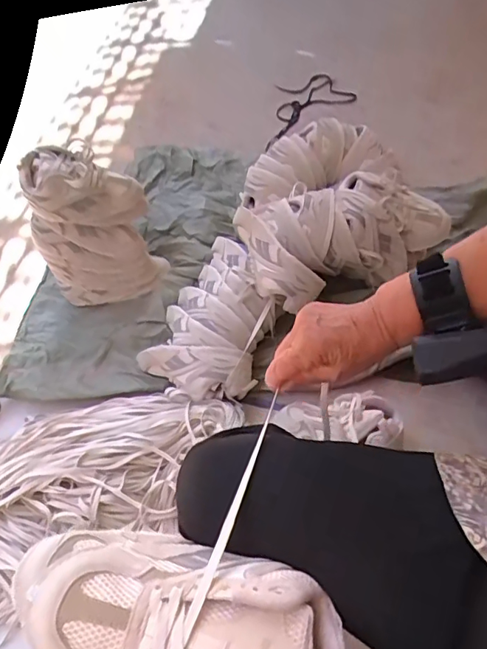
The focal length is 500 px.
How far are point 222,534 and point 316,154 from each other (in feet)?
3.158

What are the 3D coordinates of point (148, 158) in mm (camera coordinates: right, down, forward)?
(-258, -453, 1374)

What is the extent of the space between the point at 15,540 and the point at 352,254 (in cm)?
73.1

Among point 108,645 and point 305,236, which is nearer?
point 108,645

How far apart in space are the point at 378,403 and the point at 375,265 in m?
0.301

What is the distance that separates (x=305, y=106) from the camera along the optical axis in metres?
1.649

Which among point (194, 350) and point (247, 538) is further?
point (194, 350)

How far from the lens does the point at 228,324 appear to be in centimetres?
90.8

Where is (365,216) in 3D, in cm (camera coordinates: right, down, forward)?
(22.0, -19.5, 90.9)

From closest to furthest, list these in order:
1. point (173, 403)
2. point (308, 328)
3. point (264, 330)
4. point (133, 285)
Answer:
point (308, 328), point (173, 403), point (264, 330), point (133, 285)

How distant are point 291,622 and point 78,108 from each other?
6.044 feet

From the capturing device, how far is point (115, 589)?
1.154 ft

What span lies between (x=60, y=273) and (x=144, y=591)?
0.858 meters

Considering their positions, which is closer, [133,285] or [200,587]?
[200,587]

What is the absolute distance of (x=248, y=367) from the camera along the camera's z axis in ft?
2.978

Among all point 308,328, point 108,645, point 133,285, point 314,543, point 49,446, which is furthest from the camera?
point 133,285

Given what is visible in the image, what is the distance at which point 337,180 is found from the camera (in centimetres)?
122.7

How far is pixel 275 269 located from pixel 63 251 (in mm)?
457

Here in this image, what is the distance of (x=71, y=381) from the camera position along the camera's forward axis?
972 millimetres

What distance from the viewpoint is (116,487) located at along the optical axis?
76.7 cm

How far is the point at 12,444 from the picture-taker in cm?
86.9

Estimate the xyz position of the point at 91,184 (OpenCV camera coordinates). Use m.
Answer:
(-0.292, -0.268, 0.965)

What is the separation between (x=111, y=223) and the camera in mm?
1046
